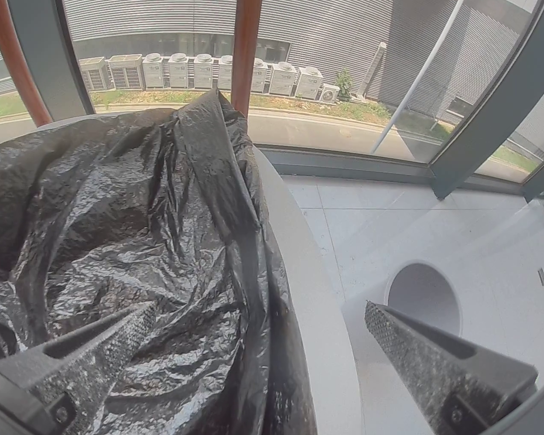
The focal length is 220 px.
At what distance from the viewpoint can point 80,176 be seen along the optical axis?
0.117 meters

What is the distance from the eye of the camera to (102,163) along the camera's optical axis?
0.419ft

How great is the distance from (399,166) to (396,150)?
9.3 centimetres

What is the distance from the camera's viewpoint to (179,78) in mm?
475

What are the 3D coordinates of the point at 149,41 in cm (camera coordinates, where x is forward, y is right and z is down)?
(37.7, -27.9, -40.9)

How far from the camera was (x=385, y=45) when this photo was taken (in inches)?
17.81

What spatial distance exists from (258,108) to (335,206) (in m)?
0.410

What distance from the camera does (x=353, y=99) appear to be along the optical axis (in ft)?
1.947

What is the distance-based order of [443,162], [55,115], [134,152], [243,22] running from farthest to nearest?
[443,162] > [55,115] > [243,22] > [134,152]

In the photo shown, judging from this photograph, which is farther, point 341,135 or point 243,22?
point 341,135

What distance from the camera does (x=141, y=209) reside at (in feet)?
0.446

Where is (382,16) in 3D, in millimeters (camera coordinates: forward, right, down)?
(386, 283, -478)

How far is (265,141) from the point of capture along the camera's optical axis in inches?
27.24

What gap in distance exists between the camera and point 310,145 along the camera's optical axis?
731mm

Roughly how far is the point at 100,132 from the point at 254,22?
19.5 cm

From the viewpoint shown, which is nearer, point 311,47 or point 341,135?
point 311,47

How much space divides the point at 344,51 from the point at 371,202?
1.728 ft

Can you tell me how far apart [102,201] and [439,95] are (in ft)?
3.011

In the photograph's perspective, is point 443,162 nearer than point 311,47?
No

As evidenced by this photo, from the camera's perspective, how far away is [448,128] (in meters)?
0.712

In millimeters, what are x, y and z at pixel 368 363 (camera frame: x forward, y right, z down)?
(526, 267, 398)

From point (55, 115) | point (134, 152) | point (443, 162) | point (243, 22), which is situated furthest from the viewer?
point (443, 162)

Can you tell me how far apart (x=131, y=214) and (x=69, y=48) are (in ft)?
2.007
